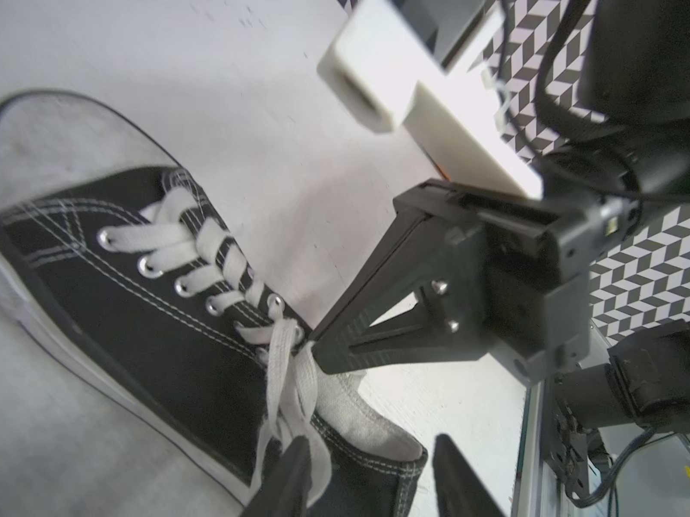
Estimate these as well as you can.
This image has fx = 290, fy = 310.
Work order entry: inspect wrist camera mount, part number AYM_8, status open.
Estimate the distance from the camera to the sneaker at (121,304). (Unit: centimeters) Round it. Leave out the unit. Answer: 12
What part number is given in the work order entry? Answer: AYM_8
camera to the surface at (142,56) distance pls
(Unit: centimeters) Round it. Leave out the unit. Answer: 23
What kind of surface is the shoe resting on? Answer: It is resting on a plain, whitish surface.
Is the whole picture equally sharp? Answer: No, the gripper tips at the bottom edge are blurry, while the shoe is clearer.
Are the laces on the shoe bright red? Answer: No, the laces are white or off-white.
